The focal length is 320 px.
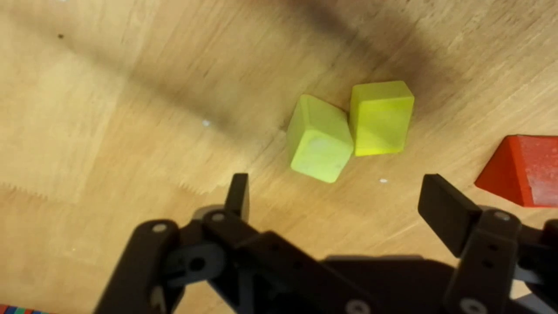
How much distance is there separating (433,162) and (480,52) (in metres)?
0.078

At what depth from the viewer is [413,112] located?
188 mm

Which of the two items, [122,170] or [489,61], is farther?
[122,170]

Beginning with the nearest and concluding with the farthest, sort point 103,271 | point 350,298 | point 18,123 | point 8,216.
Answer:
1. point 350,298
2. point 18,123
3. point 8,216
4. point 103,271

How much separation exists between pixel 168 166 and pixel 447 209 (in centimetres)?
16.4

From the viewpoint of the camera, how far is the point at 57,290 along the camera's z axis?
323 millimetres

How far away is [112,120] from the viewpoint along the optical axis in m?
0.184

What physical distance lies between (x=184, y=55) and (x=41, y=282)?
0.962ft

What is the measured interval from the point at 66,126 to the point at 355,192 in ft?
0.629

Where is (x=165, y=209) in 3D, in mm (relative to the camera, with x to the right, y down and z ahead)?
(-87, 38, 241)

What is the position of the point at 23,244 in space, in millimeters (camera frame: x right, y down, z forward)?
(-213, 71, 266)

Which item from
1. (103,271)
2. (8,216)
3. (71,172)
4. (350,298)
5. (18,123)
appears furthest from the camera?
(103,271)

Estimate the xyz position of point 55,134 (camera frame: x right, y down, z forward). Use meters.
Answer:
(-0.133, -0.014, 0.190)

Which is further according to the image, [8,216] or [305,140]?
[8,216]

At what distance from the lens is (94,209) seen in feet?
0.782

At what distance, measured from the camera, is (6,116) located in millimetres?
180

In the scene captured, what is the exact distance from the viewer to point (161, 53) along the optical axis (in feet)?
0.519

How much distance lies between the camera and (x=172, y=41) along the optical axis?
154mm

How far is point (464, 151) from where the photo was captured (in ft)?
0.695

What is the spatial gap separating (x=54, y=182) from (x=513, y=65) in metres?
0.288

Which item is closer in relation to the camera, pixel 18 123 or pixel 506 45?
pixel 506 45

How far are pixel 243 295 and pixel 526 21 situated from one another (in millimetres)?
178

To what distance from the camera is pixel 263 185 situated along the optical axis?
227mm
